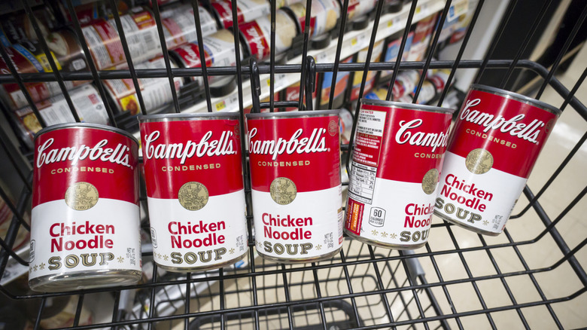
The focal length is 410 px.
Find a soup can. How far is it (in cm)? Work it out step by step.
Position in the image: (84, 209)
Edge pixels: (80, 288), (87, 124)
Span in pixels = sqrt((87 - 80)**2 + (288 - 124)**2) = 164 px
True span ~ 10.1 cm
Distance = focal length * true span / span in pixels = 410 * 10.1 / 164 = 25.2 cm
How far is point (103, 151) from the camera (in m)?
0.26
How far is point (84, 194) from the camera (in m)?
0.25
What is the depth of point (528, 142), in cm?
28.9
